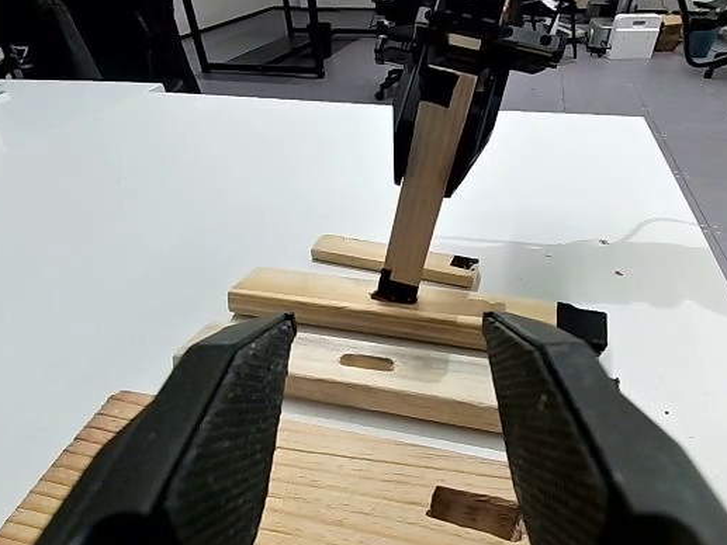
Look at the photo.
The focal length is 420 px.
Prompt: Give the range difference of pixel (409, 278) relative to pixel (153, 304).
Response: about -67 millimetres

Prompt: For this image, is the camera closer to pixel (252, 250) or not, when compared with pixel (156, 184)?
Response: yes

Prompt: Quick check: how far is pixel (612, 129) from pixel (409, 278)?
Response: about 444 millimetres

